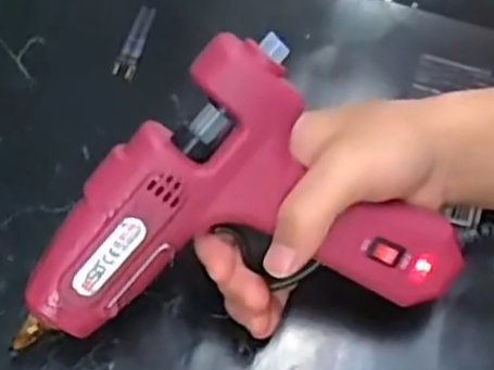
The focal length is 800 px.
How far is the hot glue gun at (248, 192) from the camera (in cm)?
34.2
